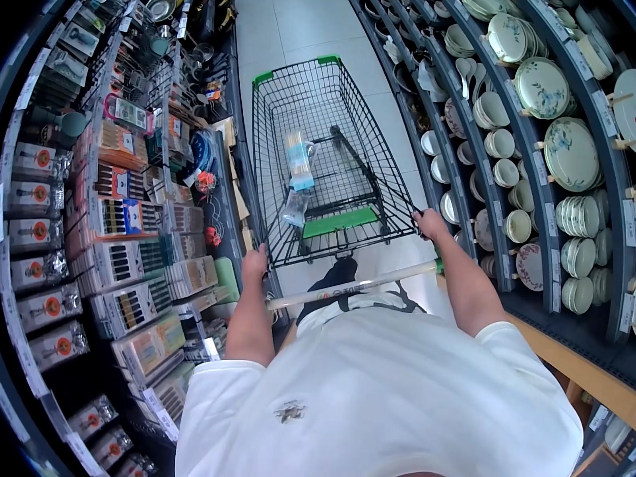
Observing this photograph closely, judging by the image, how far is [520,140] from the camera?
510 millimetres

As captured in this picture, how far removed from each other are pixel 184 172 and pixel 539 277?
1.786 meters

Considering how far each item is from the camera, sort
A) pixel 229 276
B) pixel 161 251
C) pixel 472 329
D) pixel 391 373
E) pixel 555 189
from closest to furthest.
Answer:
1. pixel 391 373
2. pixel 472 329
3. pixel 555 189
4. pixel 161 251
5. pixel 229 276

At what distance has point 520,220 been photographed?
0.720 meters

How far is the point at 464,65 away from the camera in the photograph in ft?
2.368

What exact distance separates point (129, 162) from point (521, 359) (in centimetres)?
105.6

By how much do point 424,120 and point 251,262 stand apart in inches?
50.81

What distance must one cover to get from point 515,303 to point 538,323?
0.598 ft

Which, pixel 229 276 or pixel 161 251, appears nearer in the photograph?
pixel 161 251

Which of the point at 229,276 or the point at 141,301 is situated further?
the point at 229,276

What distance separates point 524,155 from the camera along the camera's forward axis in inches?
20.41

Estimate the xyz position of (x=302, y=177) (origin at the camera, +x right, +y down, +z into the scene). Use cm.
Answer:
(-7.0, -27.0, 106.4)

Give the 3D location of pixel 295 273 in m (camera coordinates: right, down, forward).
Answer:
(-0.139, 0.215, 1.526)

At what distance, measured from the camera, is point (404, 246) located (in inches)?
58.03

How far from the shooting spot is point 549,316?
522mm

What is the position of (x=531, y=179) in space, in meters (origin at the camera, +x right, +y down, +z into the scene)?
(0.632, -0.183, 0.510)

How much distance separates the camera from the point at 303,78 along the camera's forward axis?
872mm

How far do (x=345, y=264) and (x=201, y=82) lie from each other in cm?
162.6

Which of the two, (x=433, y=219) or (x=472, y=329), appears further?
(x=433, y=219)

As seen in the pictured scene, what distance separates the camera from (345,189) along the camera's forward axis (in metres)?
1.116

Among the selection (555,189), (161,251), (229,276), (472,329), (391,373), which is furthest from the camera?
(229,276)

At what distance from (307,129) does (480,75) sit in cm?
85.8

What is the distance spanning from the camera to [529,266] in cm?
71.7
